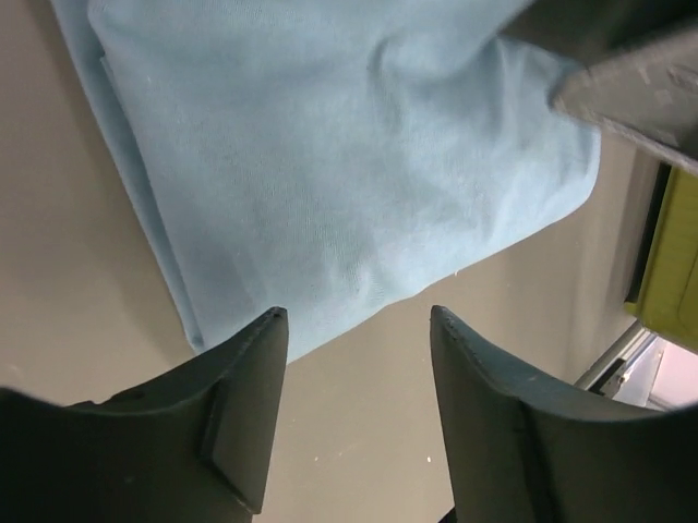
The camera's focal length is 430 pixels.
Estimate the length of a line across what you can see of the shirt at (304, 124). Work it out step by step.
Physical size ≈ 17.3 cm
Edge pixels: (130, 198), (507, 40)
Apparent size = √((507 − 130)² + (198 − 40)²) = 409 px
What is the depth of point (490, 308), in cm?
34.7
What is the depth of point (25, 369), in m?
0.153
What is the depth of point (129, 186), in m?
0.150
